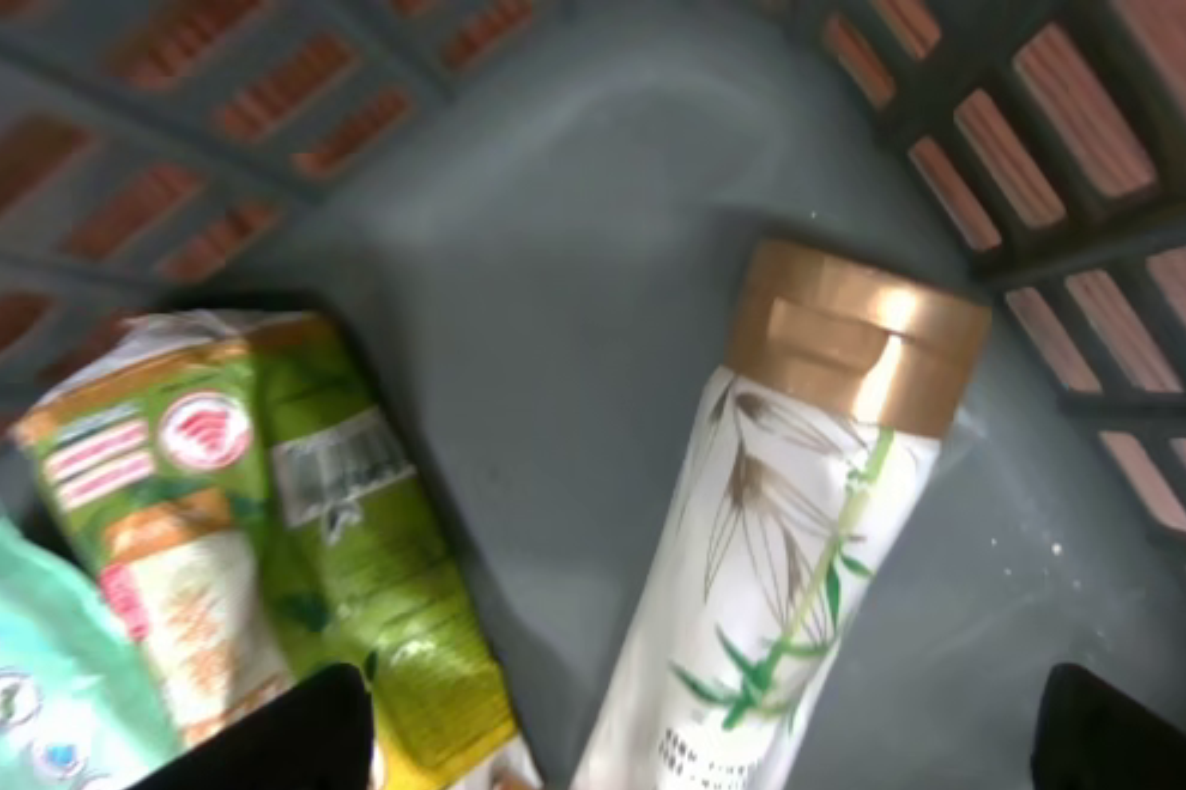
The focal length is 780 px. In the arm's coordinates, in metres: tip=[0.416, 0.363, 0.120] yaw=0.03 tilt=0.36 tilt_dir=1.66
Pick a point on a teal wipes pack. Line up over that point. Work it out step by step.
Teal wipes pack: pixel (44, 719)
Spot straight below the gripper: (690, 585)
Gap right in the picture ≈ -0.148 m
Gap up in the picture ≈ -0.041 m
Picture right, in the arm's axes = (cos(yaw), sin(yaw)) = (cos(0.03), sin(0.03)) = (1.000, 0.030)
Picture up, in the arm's axes = (-sin(yaw), cos(yaw)) = (-0.030, 1.000)
Move = gap right × picture right + gap up × picture up = -0.148 × (1.000, 0.030) + (-0.041) × (-0.030, 1.000) = (-0.147, -0.045) m
Target = tip + move = (0.416, 0.363) + (-0.147, -0.045) = (0.269, 0.318) m
Length of the move = √((-0.147)² + (-0.045)²) = 0.154 m
Lined up to begin with (within 0.02 m)? 0.154 ≥ 0.02, so no
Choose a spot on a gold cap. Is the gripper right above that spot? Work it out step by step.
Gold cap: pixel (863, 343)
Spot straight below the gripper: (690, 585)
Gap right in the picture ≈ 0.029 m
Gap up in the picture ≈ 0.045 m
Picture right, in the arm's axes = (cos(yaw), sin(yaw)) = (cos(0.03), sin(0.03)) = (1.000, 0.030)
Picture up, in the arm's axes = (-sin(yaw), cos(yaw)) = (-0.030, 1.000)
Move = gap right × picture right + gap up × picture up = 0.029 × (1.000, 0.030) + 0.045 × (-0.030, 1.000) = (0.028, 0.046) m
Target = tip + move = (0.416, 0.363) + (0.028, 0.046) = (0.444, 0.409) m
Length of the move = √(0.028² + 0.046²) = 0.054 m
Lined up (within 0.02 m)? 0.054 ≥ 0.02, so no
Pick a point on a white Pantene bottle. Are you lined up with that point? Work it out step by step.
White Pantene bottle: pixel (832, 398)
Spot straight below the gripper: (690, 585)
Gap right in the picture ≈ 0.024 m
Gap up in the picture ≈ 0.035 m
Picture right, in the arm's axes = (cos(yaw), sin(yaw)) = (cos(0.03), sin(0.03)) = (1.000, 0.030)
Picture up, in the arm's axes = (-sin(yaw), cos(yaw)) = (-0.030, 1.000)
Move = gap right × picture right + gap up × picture up = 0.024 × (1.000, 0.030) + 0.035 × (-0.030, 1.000) = (0.023, 0.036) m
Target = tip + move = (0.416, 0.363) + (0.023, 0.036) = (0.439, 0.399) m
Length of the move = √(0.023² + 0.036²) = 0.043 m
Lined up (within 0.02 m)? 0.043 ≥ 0.02, so no
